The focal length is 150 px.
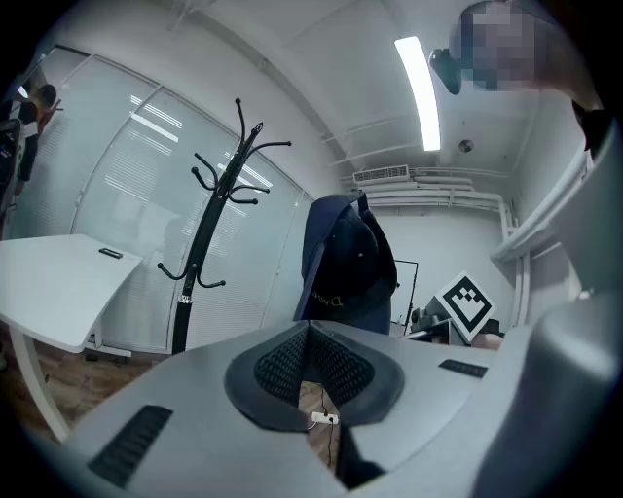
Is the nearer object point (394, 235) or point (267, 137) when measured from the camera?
point (267, 137)

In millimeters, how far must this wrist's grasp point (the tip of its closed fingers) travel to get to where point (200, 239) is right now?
427

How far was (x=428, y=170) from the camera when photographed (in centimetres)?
161.7

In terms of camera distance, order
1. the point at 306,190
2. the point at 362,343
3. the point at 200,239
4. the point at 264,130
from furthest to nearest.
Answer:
1. the point at 306,190
2. the point at 264,130
3. the point at 200,239
4. the point at 362,343

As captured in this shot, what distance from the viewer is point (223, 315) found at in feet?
4.229

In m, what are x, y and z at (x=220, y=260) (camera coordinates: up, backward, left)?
(-0.106, -1.253, 0.841)

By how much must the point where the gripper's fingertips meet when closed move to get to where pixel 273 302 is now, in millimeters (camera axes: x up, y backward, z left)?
(-610, -1602, 463)

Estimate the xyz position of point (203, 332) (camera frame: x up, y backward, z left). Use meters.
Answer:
(-0.816, -1.139, 1.039)

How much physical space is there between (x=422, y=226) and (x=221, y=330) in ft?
9.684

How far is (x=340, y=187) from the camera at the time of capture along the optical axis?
8.168ft

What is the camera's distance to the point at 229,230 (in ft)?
4.203

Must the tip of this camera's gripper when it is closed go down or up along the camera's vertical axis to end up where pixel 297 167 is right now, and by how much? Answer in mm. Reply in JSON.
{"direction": "up", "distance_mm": 1105}

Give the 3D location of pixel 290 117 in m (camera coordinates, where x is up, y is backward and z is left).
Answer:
(1.745, -1.548, 0.259)

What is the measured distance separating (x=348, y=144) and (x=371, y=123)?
49.2 centimetres

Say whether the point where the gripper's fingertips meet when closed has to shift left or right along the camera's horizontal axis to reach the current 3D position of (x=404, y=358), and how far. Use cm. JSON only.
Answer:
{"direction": "right", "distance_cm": 3.4}

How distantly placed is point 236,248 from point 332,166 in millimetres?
1987

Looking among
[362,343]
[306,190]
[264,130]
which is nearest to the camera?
[362,343]

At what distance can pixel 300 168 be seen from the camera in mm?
1789

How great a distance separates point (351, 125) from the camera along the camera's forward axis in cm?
164.8

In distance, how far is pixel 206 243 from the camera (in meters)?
0.383

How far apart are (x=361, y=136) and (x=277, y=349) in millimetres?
2480

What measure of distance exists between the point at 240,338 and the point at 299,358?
0.139ft

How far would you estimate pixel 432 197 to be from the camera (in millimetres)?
1654

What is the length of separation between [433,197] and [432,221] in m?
0.366

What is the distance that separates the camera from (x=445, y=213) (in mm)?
1723

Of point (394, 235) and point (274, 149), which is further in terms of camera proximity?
point (394, 235)
